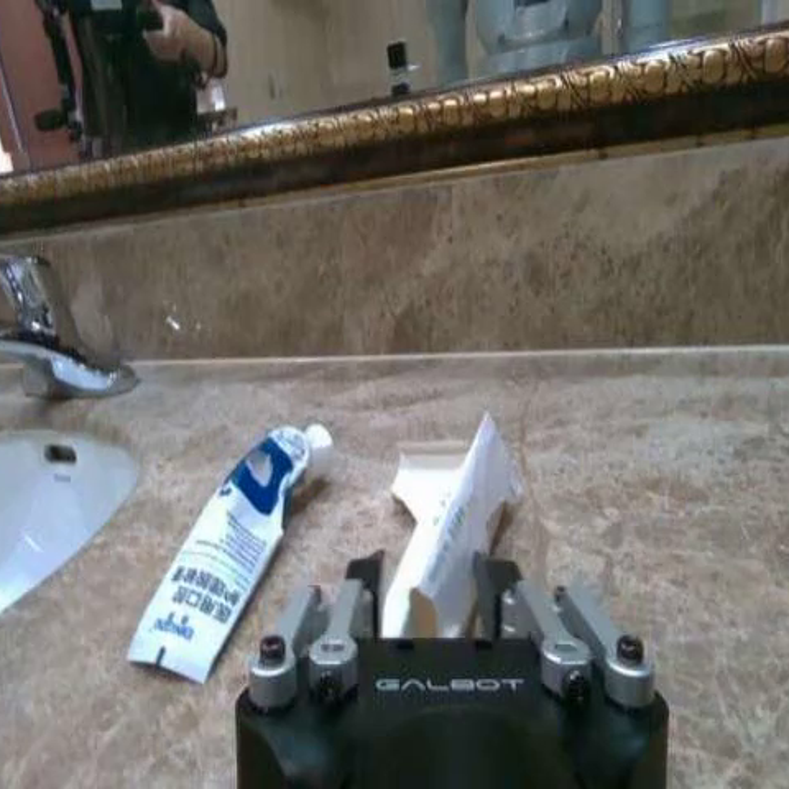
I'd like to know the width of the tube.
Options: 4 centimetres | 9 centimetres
4 centimetres
